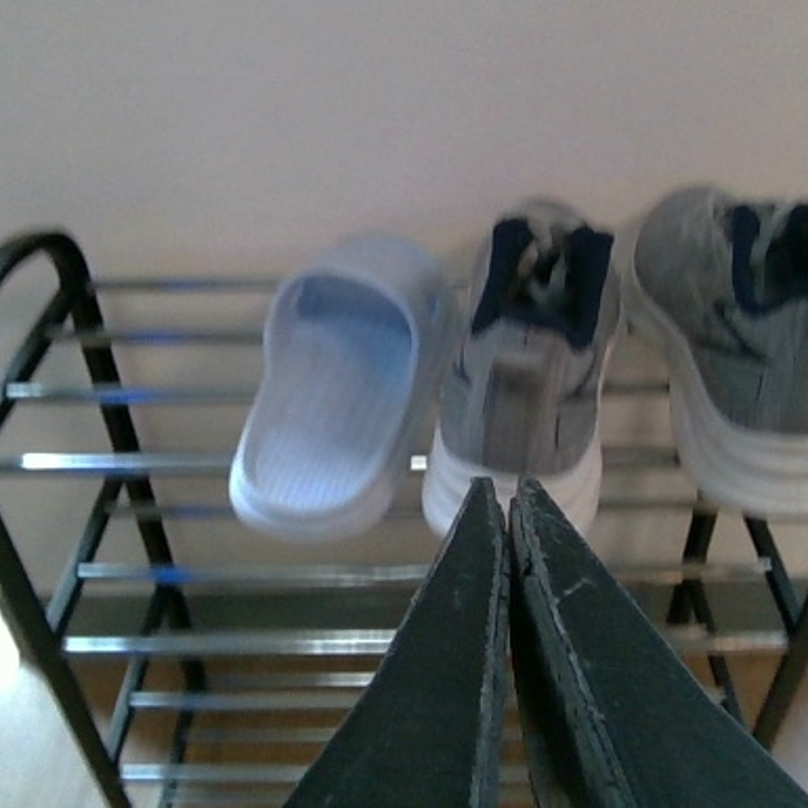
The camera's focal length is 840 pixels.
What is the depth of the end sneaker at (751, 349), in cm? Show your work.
Real size ≈ 15.2 cm
Edge pixels: (738, 202), (766, 518)
Size in pixels = √((766 - 738)² + (518 - 202)²) = 317 px
Depth = focal length · real size / size in pixels = 840 · 15.2 / 317 = 40.3 cm
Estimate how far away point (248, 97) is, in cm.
52.7
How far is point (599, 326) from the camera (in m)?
0.368
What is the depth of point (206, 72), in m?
0.517
